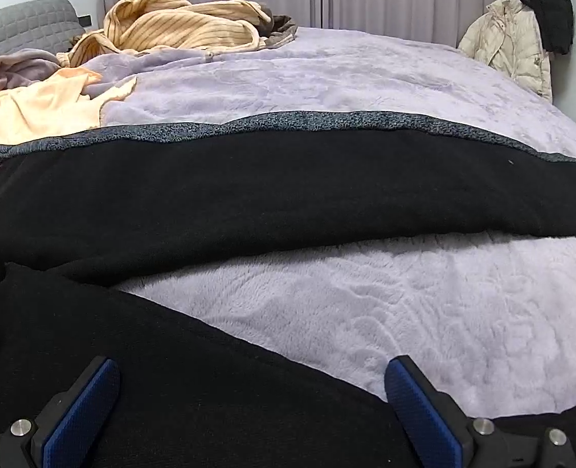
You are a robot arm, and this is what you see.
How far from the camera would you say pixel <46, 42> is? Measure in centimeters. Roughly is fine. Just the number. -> 96
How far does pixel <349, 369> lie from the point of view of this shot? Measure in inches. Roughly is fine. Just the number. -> 4
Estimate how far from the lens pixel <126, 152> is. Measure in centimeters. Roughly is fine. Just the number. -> 23
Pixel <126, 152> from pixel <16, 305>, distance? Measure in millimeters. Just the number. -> 159
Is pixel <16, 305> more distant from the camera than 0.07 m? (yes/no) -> Yes
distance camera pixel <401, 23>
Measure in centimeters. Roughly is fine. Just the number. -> 140
